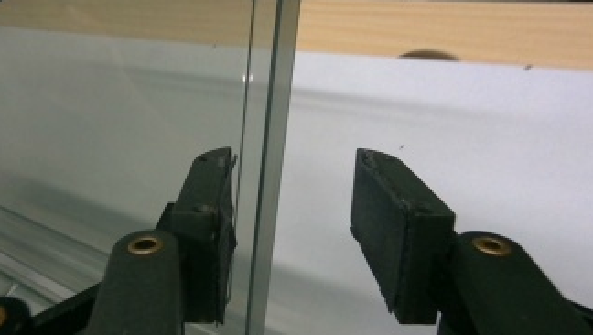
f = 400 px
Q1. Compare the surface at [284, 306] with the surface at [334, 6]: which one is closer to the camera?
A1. the surface at [284, 306]

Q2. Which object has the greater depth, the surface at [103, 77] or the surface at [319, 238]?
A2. the surface at [319, 238]

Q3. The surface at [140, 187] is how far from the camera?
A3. 15.0 cm

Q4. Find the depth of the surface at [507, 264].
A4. 7.1 cm

